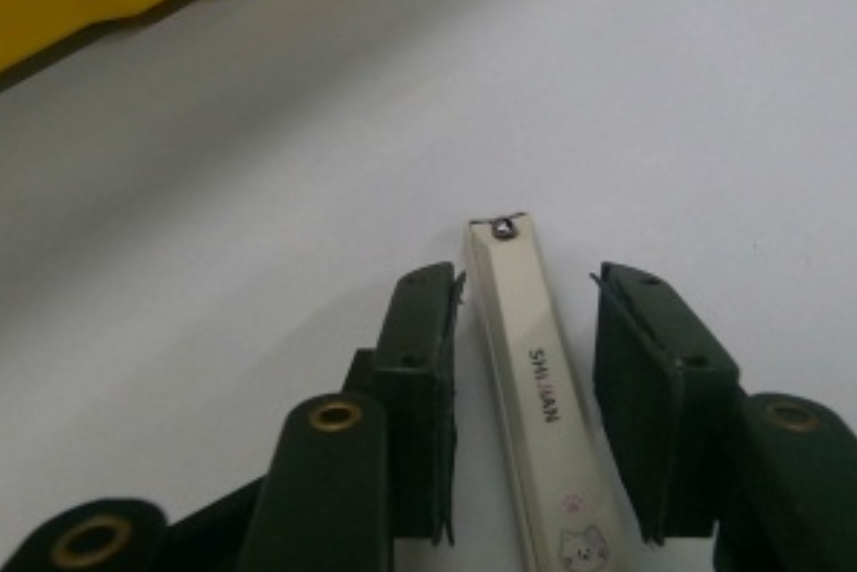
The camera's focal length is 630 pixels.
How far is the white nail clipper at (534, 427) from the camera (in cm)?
10.5
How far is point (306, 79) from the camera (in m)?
0.14
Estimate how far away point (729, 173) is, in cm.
13.0
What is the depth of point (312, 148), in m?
0.13
